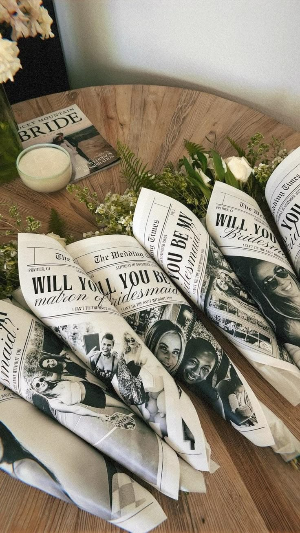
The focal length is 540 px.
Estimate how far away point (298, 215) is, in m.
0.89
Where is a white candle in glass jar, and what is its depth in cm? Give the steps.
Location: (45, 167)
Edges: (16, 162), (71, 171)
Span in the image = sqrt((71 - 16)**2 + (171 - 162)**2) = 56 px
Actual span ~ 10.9 cm
Distance = focal length * actual span / span in the image = 540 * 10.9 / 56 = 105.1 cm
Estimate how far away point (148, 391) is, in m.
0.74
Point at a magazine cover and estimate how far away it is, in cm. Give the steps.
Location: (71, 140)
Edges: (27, 121), (116, 162)
Span in the image = sqrt((116 - 27)**2 + (162 - 121)**2) = 98 px
Actual span ~ 21.3 cm
Distance = focal length * actual span / span in the image = 540 * 21.3 / 98 = 117.4 cm
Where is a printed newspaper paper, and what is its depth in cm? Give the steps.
Location: (88, 333)
Edges: (20, 235), (208, 469)
Span in the image = sqrt((208 - 20)**2 + (469 - 235)**2) = 300 px
Actual span ~ 42.6 cm
Distance = focal length * actual span / span in the image = 540 * 42.6 / 300 = 76.7 cm
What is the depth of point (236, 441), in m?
0.77
